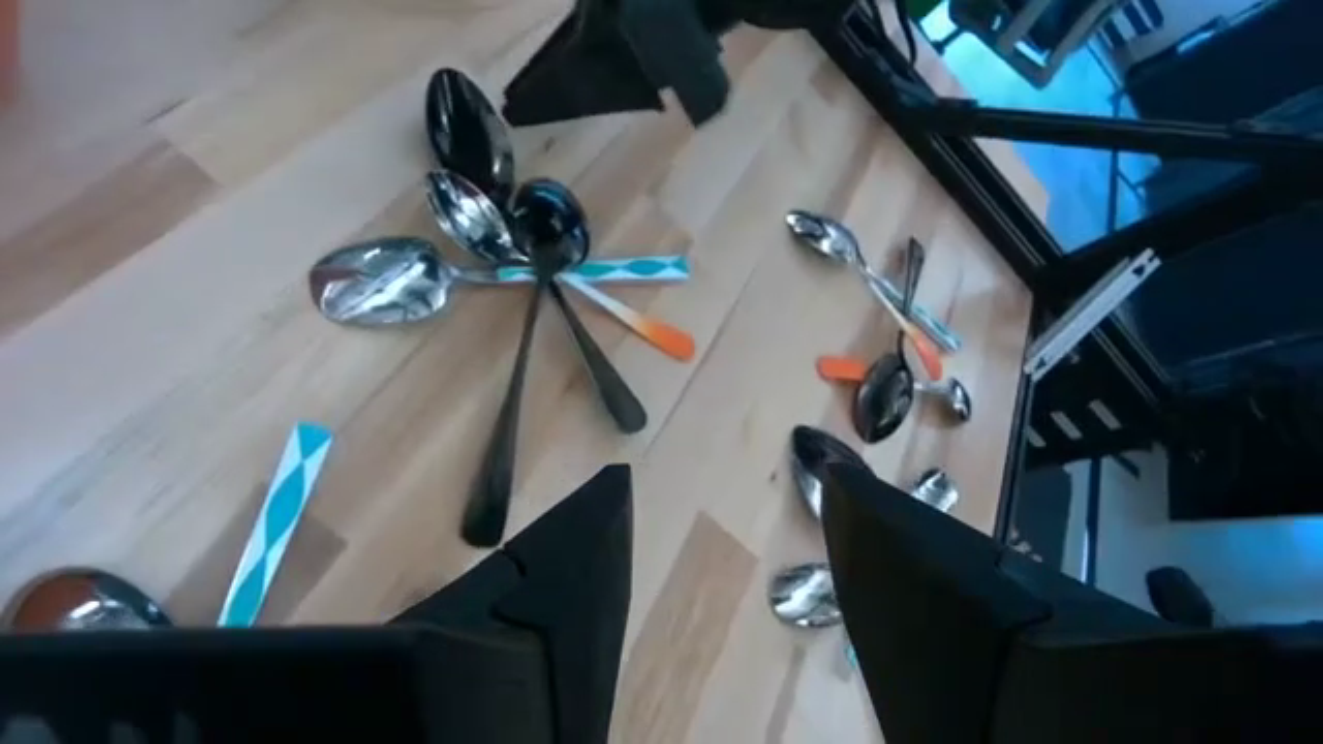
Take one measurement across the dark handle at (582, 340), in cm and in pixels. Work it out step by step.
True size: about 8.5 cm
Edge pixels: (550, 290), (638, 428)
Size in pixels = sqrt((638 - 550)^2 + (428 - 290)^2) = 164 px
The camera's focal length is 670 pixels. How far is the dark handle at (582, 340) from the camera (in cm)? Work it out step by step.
Distance from the camera = focal length * true size / size in pixels = 670 * 8.5 / 164 = 34.7 cm
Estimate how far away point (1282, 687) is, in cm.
3.6
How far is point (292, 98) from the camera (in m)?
0.306
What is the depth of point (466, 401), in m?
0.307
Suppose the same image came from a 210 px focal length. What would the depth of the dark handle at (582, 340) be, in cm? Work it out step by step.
Distance from the camera = focal length * true size / size in pixels = 210 * 8.5 / 164 = 10.9 cm
